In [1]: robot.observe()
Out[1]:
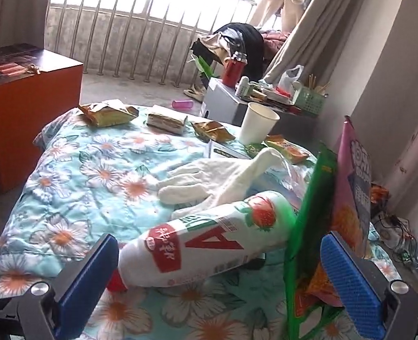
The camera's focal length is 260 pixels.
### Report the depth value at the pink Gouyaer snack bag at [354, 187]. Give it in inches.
10.0

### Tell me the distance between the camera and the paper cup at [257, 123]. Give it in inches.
20.5

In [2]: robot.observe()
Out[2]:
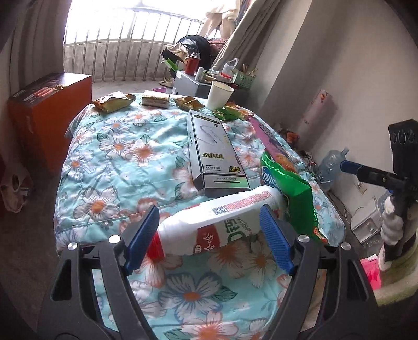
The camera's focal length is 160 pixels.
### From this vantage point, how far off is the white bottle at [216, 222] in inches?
6.5

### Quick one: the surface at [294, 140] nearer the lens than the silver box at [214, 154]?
No

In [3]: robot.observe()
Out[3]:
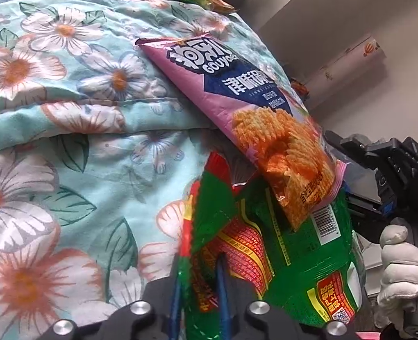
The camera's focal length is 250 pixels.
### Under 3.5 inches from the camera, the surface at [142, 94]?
No

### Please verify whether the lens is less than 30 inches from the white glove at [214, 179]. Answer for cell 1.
Yes

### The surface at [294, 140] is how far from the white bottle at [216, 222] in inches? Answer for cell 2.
59.0

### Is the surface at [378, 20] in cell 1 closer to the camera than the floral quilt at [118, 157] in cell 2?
No

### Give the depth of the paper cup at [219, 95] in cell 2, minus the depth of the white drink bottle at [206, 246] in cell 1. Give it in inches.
8.7

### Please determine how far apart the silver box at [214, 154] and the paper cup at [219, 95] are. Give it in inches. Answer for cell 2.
9.8

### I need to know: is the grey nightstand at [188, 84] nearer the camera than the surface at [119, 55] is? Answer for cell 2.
Yes

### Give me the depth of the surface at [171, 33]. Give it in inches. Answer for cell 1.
81.5

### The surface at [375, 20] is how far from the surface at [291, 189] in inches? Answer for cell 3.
72.0

